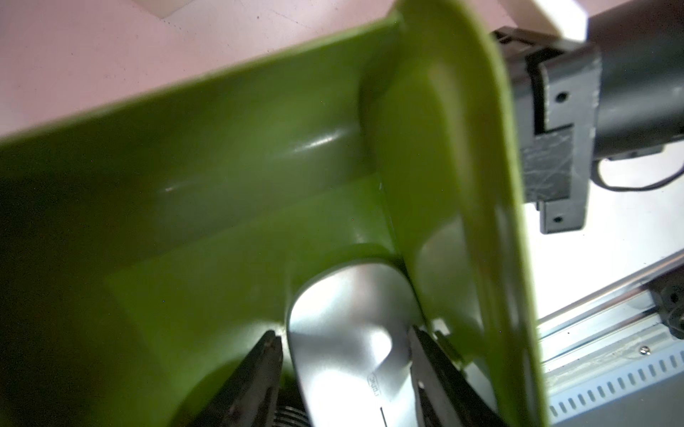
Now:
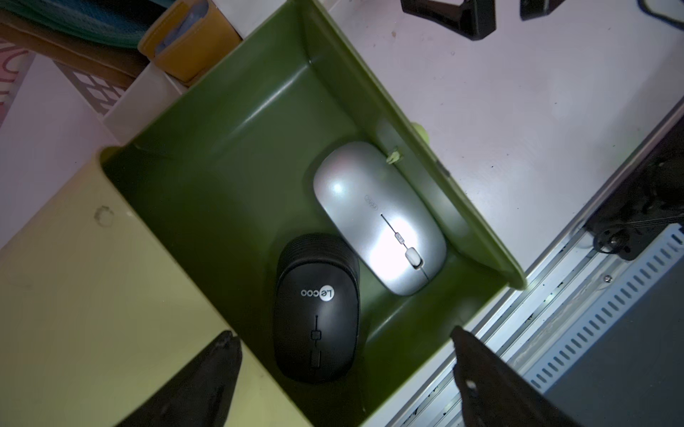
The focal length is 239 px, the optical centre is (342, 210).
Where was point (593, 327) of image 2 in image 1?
[598, 393]
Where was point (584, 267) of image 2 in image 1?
[622, 328]
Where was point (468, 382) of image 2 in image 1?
on the gripper
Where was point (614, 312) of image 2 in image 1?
[629, 385]
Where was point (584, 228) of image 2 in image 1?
[643, 287]
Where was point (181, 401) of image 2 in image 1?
on the gripper
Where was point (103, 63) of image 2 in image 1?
out of view
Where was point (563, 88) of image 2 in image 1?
out of view
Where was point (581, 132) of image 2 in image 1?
out of view
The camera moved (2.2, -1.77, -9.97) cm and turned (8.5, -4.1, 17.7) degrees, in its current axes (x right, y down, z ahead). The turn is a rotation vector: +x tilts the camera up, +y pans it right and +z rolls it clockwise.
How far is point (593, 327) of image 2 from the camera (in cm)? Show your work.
In image 1: (598, 393)
Lens distortion: small, but non-square pixels can throw off triangulation
Depth by eye ≈ 32.4 cm
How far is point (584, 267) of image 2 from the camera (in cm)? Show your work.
In image 1: (622, 328)
Lens distortion: small, but non-square pixels can throw off triangulation
Depth by eye ≈ 31.8 cm
